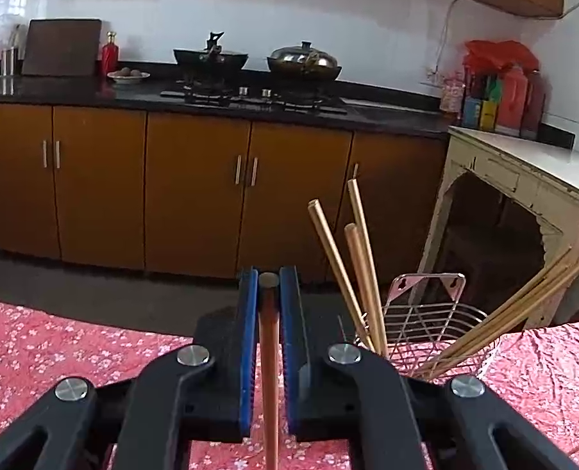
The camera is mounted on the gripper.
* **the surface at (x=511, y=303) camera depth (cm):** 33
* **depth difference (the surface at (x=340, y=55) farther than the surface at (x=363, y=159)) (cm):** 33
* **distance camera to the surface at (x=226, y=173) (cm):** 137
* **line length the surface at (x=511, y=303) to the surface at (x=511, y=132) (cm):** 166
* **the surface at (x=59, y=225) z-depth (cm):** 137
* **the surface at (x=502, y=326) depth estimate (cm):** 33
